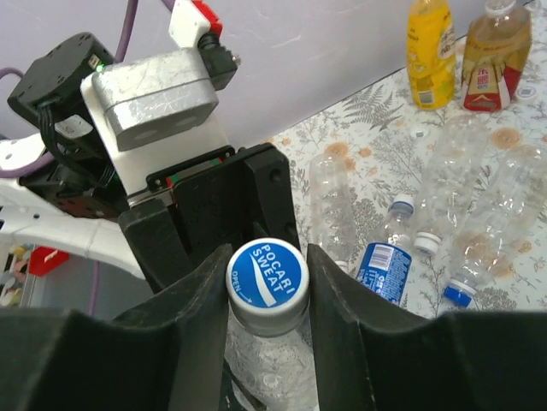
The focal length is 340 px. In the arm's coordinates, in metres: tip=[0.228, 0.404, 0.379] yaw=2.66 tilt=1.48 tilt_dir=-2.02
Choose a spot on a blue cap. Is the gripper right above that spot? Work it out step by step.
Blue cap: pixel (456, 295)
Going straight down, the gripper lands at: (389, 372)
Offset right in the picture ~ 0.097 m
Offset up in the picture ~ 0.073 m
Picture right, in the arm's axes = (cos(yaw), sin(yaw)) = (cos(2.66), sin(2.66)) = (-0.886, 0.463)
Picture up, in the arm's axes = (-sin(yaw), cos(yaw)) = (-0.463, -0.886)
Move = offset right * picture right + offset up * picture up = 0.097 * (-0.886, 0.463) + 0.073 * (-0.463, -0.886) = (-0.120, -0.020) m
Target = tip + move = (0.228, 0.404) + (-0.120, -0.020) = (0.108, 0.384) m
Distance to move = sqrt((-0.120)**2 + (-0.020)**2) = 0.122 m
Lined up (within 0.02 m)? 0.122 >= 0.02, so no
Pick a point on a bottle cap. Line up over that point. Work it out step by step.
Bottle cap: pixel (267, 271)
Going straight down, the gripper lands at: (389, 372)
Offset right in the picture ~ 0.009 m (measured parallel to the ground, though from here the point appears left of the landing spot)
Offset up in the picture ~ -0.020 m (measured parallel to the ground, though from here the point appears above the landing spot)
Picture right, in the arm's axes = (cos(yaw), sin(yaw)) = (cos(2.66), sin(2.66)) = (-0.886, 0.463)
Picture up, in the arm's axes = (-sin(yaw), cos(yaw)) = (-0.463, -0.886)
Move = offset right * picture right + offset up * picture up = 0.009 * (-0.886, 0.463) + (-0.020) * (-0.463, -0.886) = (0.001, 0.022) m
Target = tip + move = (0.228, 0.404) + (0.001, 0.022) = (0.229, 0.426) m
Distance to move = sqrt(0.001**2 + 0.022**2) = 0.022 m
Lined up already (within 0.02 m)? 0.022 >= 0.02, so no
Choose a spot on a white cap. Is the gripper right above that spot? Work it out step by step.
White cap: pixel (426, 243)
Going straight down, the gripper lands at: (389, 372)
Offset right in the picture ~ 0.079 m
Offset up in the picture ~ 0.141 m
Picture right, in the arm's axes = (cos(yaw), sin(yaw)) = (cos(2.66), sin(2.66)) = (-0.886, 0.463)
Picture up, in the arm's axes = (-sin(yaw), cos(yaw)) = (-0.463, -0.886)
Move = offset right * picture right + offset up * picture up = 0.079 * (-0.886, 0.463) + 0.141 * (-0.463, -0.886) = (-0.135, -0.088) m
Target = tip + move = (0.228, 0.404) + (-0.135, -0.088) = (0.093, 0.316) m
Distance to move = sqrt((-0.135)**2 + (-0.088)**2) = 0.161 m
Lined up (within 0.02 m)? 0.161 >= 0.02, so no
